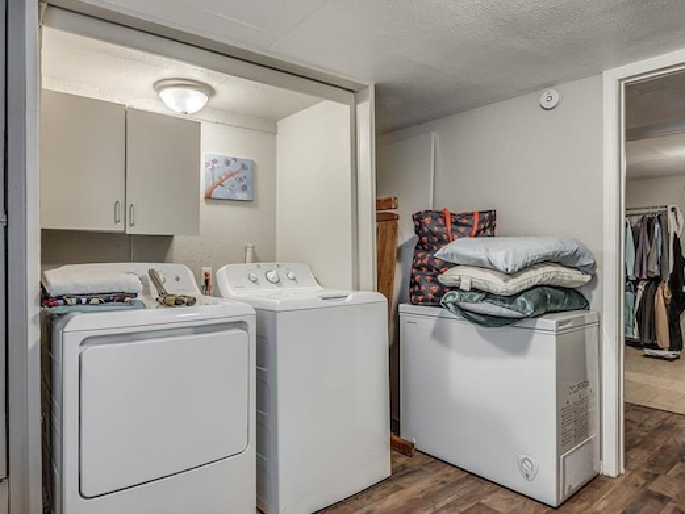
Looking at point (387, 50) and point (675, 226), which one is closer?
point (387, 50)

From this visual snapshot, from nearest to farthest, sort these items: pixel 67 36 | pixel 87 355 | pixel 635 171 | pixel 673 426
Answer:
pixel 87 355
pixel 67 36
pixel 673 426
pixel 635 171

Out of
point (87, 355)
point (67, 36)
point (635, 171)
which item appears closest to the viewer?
point (87, 355)

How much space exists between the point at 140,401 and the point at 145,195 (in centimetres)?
108

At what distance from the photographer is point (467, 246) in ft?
7.57

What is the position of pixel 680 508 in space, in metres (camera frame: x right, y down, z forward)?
(1.51, 1.12, 2.13)

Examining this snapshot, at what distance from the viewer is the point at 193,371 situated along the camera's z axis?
1.67 m

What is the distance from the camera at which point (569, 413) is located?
2212 millimetres

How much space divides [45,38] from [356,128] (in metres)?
1.56

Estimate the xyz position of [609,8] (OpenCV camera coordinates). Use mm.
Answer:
(1029, -962, 1811)

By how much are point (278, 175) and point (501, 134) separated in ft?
4.74

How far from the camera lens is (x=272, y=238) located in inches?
117

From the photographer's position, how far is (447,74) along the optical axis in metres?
2.48

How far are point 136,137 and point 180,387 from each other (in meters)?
1.25

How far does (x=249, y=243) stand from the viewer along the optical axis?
2.85m

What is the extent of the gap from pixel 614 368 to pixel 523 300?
2.47 feet

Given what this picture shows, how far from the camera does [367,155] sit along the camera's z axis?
8.56 feet

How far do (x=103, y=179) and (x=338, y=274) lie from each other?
4.33 feet

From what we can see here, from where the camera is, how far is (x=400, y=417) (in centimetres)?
285

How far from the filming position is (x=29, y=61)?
1547mm

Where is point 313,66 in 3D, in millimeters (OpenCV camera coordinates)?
(-150, -971, 2310)

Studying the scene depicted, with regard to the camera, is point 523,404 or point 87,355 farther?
point 523,404

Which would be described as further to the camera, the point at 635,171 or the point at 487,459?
the point at 635,171
